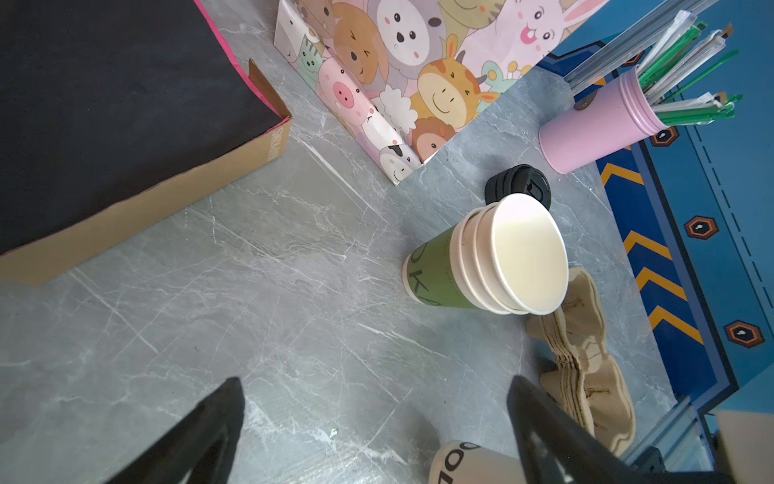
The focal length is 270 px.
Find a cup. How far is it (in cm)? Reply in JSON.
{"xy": [611, 118], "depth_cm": 44.3}
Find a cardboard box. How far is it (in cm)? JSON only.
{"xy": [63, 244], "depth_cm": 16.3}
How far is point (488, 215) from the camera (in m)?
0.208
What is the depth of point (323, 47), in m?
0.277
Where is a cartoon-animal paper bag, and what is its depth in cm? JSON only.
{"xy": [406, 66], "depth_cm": 23.3}
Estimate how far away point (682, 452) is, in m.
0.512
